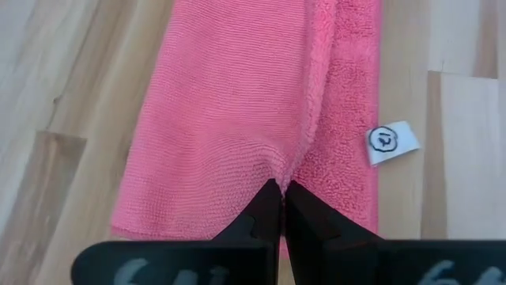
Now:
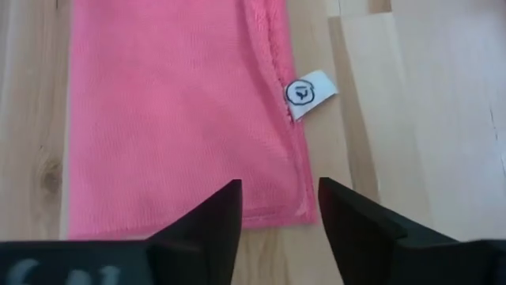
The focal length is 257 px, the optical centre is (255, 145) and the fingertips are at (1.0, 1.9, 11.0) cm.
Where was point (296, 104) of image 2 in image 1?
[376, 149]
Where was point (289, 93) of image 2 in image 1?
[372, 138]
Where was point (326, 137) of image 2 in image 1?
[400, 188]
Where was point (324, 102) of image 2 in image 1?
[405, 154]
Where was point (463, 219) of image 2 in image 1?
out of view
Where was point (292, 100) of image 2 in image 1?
[373, 145]
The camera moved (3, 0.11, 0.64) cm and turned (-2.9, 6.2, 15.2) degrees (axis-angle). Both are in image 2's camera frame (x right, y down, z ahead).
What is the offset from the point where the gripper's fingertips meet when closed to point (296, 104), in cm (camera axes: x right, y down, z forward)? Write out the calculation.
Match in image 1: (376, 149)
Lens distortion: small
Without the rotation = (376, 149) rotated by (2.9, -6.2, -15.2) degrees = (340, 109)
Parallax in x = 340 - 296 = 44 px
Pixels from centre = 340 - 255 = 85 px
Depth = (focal length · move right - pixels from centre · move ahead) / parallax = (257 · 3 - 85 · 0.64) / 44 = (771 - 54.4) / 44 = 716.6 / 44 = 16.3 cm
Right of the camera = (x - centre x) · depth / focal length = (296 - 255) · 16.3 / 257 = 2.6 cm
Down from the camera = (y - centre y) · depth / focal length = (104 - 145) · 16.3 / 257 = -2.6 cm
Offset = (right, down, depth) - fingertips = (2.6, -2.6, 16.3) - (1.0, 1.9, 11.0) = (1.6, -4.5, 5.3) cm
Would the fingertips close on that exact spot? no
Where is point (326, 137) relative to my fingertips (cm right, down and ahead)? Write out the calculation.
Match in image 1: (400, 188)
Lens distortion: small
Without the rotation = (400, 188) rotated by (2.9, -6.2, -15.2) degrees = (369, 139)
Parallax in x = 369 - 326 = 43 px
Pixels from centre = 369 - 255 = 114 px
Depth = (focal length · move right - pixels from centre · move ahead) / parallax = (257 · 3 - 114 · 0.64) / 43 = (771 - 72.96) / 43 = 698.04 / 43 = 16.2 cm
Right of the camera = (x - centre x) · depth / focal length = (326 - 255) · 16.2 / 257 = 4.5 cm
Down from the camera = (y - centre y) · depth / focal length = (137 - 145) · 16.2 / 257 = -0.5 cm
Offset = (right, down, depth) - fingertips = (4.5, -0.5, 16.2) - (1.0, 1.9, 11.0) = (3.5, -2.4, 5.2) cm
Would the fingertips close on that exact spot? no
